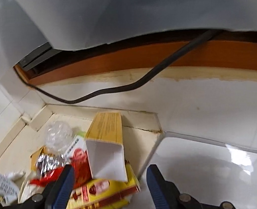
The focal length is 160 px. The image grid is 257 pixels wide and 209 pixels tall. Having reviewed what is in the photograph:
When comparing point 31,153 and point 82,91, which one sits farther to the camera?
point 31,153

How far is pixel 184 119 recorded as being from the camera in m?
0.205

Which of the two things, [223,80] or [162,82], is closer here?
[223,80]

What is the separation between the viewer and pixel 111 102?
0.273m

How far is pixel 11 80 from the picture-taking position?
375mm

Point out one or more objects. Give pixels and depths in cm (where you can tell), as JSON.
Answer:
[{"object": "yellow-red packet", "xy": [102, 193], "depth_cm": 16.9}, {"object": "wooden ledge", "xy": [185, 59]}, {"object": "black cable", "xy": [109, 89]}]

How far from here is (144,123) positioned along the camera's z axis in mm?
259

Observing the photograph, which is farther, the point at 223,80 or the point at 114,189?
the point at 114,189

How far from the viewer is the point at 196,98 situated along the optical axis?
0.171m

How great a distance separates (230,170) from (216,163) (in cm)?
2.2

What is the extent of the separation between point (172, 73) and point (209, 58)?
49mm

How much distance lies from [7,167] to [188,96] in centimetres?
53.5

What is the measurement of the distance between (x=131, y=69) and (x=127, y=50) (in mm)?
26

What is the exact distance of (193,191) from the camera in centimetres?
15.7

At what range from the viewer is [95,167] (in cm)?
15.3

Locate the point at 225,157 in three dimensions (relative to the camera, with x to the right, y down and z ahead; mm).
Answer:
(134, 66, 173)

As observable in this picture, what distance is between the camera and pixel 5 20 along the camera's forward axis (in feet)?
0.439

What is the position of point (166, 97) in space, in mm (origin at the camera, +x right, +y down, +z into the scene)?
(48, -10, 197)
